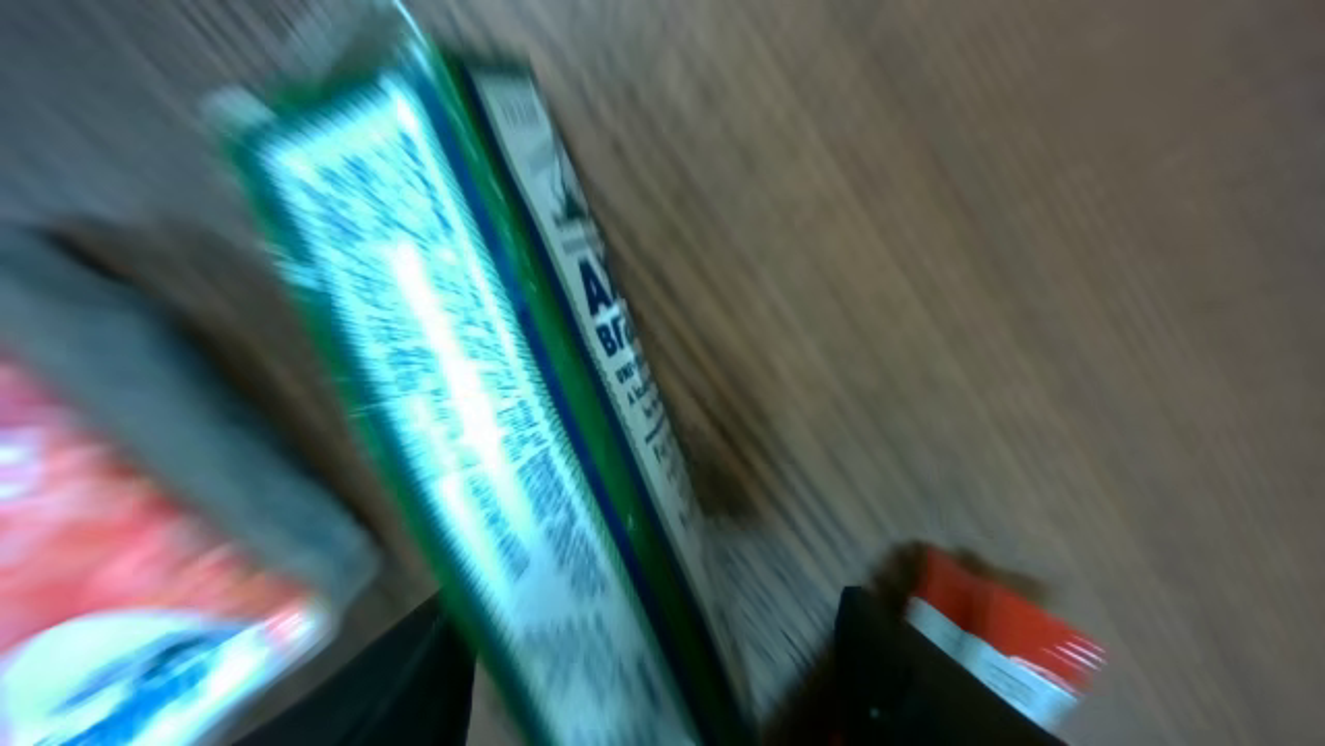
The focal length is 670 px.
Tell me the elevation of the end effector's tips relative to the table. About 2.1 cm.
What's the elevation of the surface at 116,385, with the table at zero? About 2.2 cm.
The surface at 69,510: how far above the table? About 3.0 cm.
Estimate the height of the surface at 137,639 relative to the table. About 3.0 cm.
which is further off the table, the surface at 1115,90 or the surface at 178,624 The surface at 178,624.
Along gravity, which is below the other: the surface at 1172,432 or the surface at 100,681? The surface at 1172,432.
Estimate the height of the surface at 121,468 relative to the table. About 2.8 cm.
